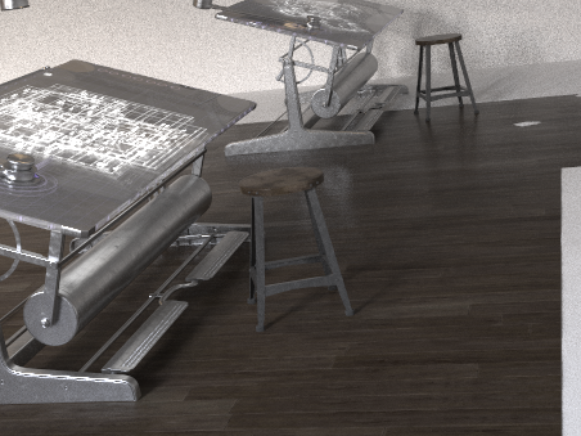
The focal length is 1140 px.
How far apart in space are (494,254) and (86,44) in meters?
6.33

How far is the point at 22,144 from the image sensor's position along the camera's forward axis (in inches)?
160

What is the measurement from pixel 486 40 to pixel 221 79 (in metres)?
2.30

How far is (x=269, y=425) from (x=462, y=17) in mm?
6576

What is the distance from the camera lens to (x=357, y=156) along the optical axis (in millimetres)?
6830

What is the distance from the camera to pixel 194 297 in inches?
183

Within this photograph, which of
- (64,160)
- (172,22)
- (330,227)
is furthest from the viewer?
(172,22)

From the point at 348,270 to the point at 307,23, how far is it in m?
2.78

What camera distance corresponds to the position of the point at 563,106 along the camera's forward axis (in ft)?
24.5

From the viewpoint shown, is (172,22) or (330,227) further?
(172,22)

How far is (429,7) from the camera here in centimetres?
941

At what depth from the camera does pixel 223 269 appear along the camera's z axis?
16.3ft

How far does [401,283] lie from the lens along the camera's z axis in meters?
4.48

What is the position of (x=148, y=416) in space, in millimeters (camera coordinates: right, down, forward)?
(-446, 622, 3564)

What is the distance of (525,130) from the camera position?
6.91m

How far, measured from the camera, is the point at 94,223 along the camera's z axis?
3.47 metres

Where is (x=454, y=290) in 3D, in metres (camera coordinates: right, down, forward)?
(0.62, 0.27, 4.32)

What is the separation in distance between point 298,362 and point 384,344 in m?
0.30

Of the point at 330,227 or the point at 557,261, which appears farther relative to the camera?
the point at 330,227

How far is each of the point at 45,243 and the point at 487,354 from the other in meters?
2.85

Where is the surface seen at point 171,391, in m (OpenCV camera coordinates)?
(-0.39, 0.57, 3.73)

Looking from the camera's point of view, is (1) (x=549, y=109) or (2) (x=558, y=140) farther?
(1) (x=549, y=109)

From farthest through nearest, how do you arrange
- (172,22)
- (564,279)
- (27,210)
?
(172,22)
(564,279)
(27,210)
